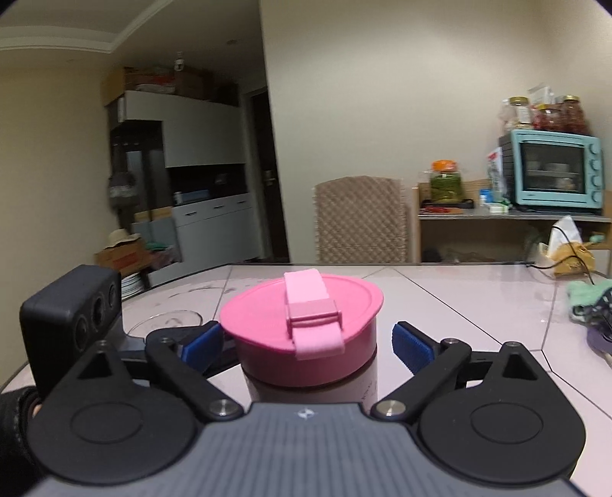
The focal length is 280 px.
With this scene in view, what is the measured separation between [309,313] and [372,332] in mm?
42

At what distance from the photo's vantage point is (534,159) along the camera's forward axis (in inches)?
30.70

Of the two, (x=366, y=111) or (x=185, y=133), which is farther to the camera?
(x=185, y=133)

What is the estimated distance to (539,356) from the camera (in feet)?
0.769

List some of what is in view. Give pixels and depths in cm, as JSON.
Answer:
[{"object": "chair", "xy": [359, 218], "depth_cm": 125.8}, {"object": "pink cap", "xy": [301, 325], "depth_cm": 11.5}]

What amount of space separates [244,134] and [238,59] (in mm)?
974

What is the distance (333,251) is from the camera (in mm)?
1324

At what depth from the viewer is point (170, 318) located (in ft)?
0.975

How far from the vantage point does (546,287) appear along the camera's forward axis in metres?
0.382

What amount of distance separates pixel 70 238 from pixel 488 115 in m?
2.769

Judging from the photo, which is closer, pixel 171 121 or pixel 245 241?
pixel 171 121

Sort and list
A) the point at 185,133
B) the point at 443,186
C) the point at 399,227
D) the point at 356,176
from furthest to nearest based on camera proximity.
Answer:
the point at 185,133, the point at 356,176, the point at 399,227, the point at 443,186

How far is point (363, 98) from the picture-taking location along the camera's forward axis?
1226mm

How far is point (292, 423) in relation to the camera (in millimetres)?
51

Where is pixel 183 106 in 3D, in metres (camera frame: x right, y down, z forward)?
(-1.179, -1.437, 2.244)

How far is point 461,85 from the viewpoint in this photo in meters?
1.008

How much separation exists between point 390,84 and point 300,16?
708 millimetres

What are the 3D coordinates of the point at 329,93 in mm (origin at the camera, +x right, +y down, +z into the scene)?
(114, -850, 1289)
